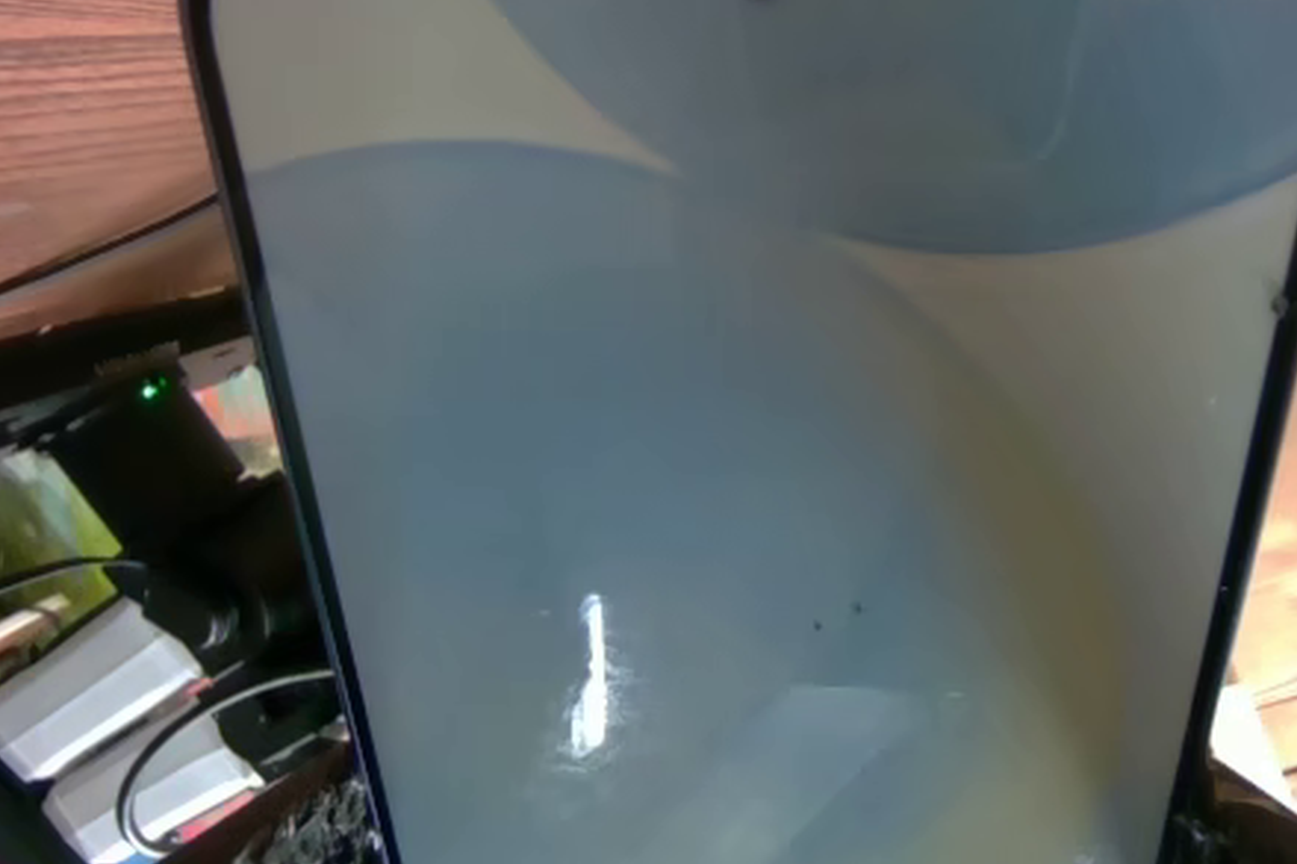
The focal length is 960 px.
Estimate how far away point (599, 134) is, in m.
0.064
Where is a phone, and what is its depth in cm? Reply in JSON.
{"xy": [779, 234], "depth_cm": 6.7}
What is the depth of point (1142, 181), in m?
0.064
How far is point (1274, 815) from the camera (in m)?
0.077
